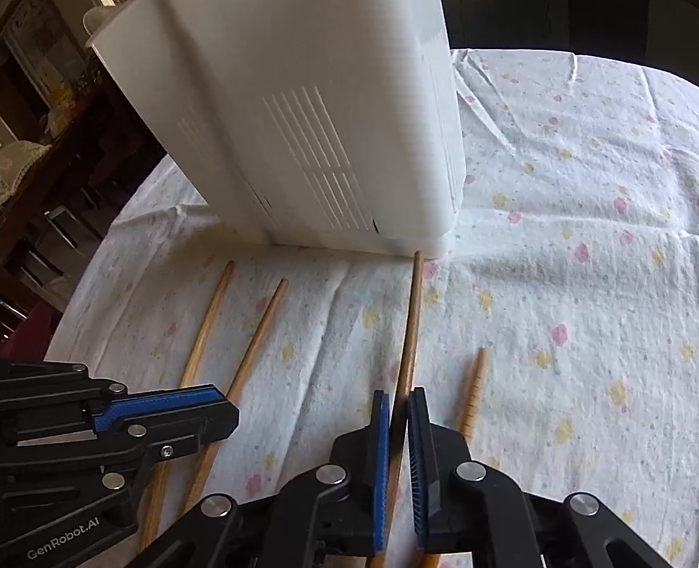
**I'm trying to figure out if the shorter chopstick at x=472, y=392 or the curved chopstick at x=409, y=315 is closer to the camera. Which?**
shorter chopstick

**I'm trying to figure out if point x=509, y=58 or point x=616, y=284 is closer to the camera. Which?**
point x=616, y=284

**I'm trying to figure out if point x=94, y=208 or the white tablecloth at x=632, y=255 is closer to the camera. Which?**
white tablecloth at x=632, y=255

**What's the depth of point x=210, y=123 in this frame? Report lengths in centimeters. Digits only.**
13.7

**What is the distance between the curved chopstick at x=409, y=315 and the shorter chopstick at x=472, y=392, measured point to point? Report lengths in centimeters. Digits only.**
4.2

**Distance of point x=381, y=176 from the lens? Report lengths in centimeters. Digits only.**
13.4

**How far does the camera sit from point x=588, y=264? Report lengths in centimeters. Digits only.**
14.0

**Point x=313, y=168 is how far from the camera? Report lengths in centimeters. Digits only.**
14.2

